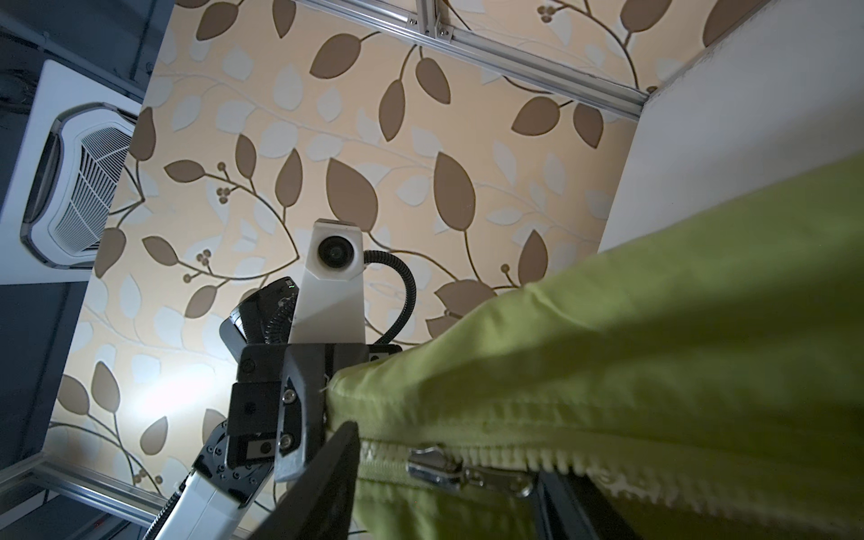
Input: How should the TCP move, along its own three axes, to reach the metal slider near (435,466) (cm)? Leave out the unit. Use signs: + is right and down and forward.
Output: -0.1, +0.1, -0.8
